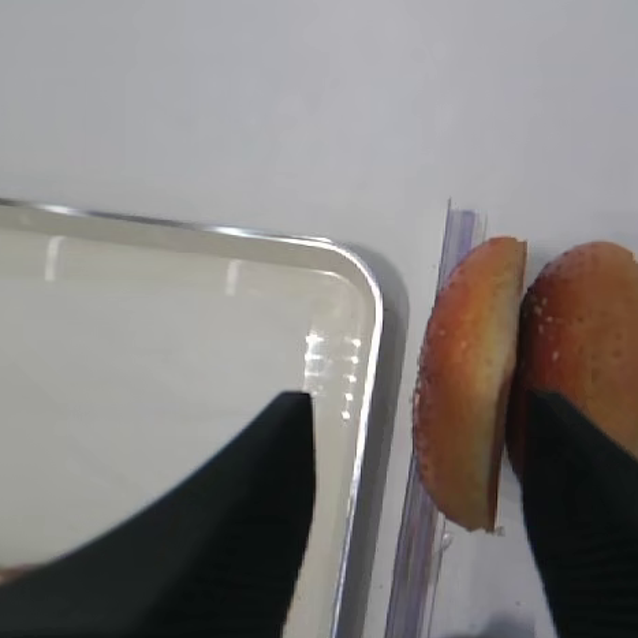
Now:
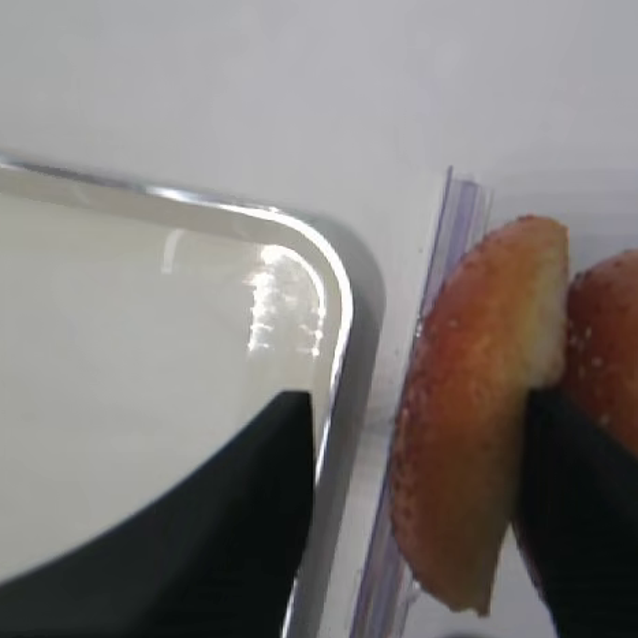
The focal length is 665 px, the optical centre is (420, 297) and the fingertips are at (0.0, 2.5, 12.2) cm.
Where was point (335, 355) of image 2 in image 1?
[371, 352]
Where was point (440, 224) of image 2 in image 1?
[444, 246]
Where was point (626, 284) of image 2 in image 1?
[568, 272]
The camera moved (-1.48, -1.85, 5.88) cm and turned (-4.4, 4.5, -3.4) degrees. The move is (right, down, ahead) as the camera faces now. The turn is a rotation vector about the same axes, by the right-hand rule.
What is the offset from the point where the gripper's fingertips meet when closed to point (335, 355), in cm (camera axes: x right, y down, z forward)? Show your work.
Match in image 1: (371, 352)
Lens distortion: small
With the camera's turn undone = (371, 352) rotated by (4.4, -4.5, 3.4) degrees = (317, 297)
Disparity in y = 297 − 355 = -58 px
Pixels from centre = 297 − 297 = 0 px
Depth = (focal length × move down − pixels from centre × move ahead) ÷ disparity = (665 × (-1.85) − 0 × 5.88) ÷ (-58) = (-1230.25 − 0) ÷ (-58) = -1230.25 ÷ (-58) = 21.2 cm
Right of the camera = (x − centre x) × depth ÷ focal length = (335 − 420) × 21.2 ÷ 665 = -2.7 cm
Down from the camera = (y − centre y) × depth ÷ focal length = (355 − 297) × 21.2 ÷ 665 = 1.8 cm
From the fingertips = (right, down, depth) − fingertips = (-2.7, 1.8, 21.2) − (0.0, 2.5, 12.2) = (-2.7, -0.7, 9.0) cm
Between the fingers? no
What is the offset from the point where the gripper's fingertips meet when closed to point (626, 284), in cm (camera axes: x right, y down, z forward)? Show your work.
Match in image 1: (568, 272)
Lens distortion: small
With the camera's turn undone = (568, 272) rotated by (4.4, -4.5, 3.4) degrees = (517, 229)
Disparity in x = 517 − 626 = -109 px
Pixels from centre = 517 − 420 = 97 px
Depth = (focal length × move right − pixels from centre × move ahead) ÷ disparity = (665 × (-1.48) − 97 × 5.88) ÷ (-109) = (-984.2 − 570.36) ÷ (-109) = -1554.56 ÷ (-109) = 14.3 cm
Right of the camera = (x − centre x) × depth ÷ focal length = (626 − 420) × 14.3 ÷ 665 = 4.4 cm
Down from the camera = (y − centre y) × depth ÷ focal length = (284 − 297) × 14.3 ÷ 665 = -0.3 cm
From the fingertips = (right, down, depth) − fingertips = (4.4, -0.3, 14.3) − (0.0, 2.5, 12.2) = (4.4, -2.8, 2.1) cm
Between the fingers? no
